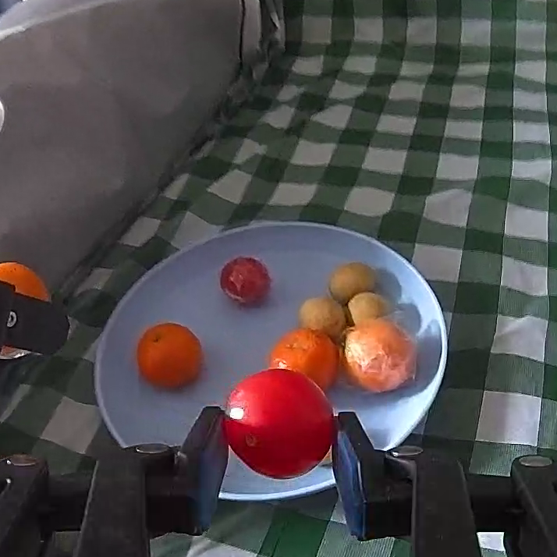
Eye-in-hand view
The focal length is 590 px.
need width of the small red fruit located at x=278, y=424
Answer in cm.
2.5
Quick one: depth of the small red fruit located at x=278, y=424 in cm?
12.6
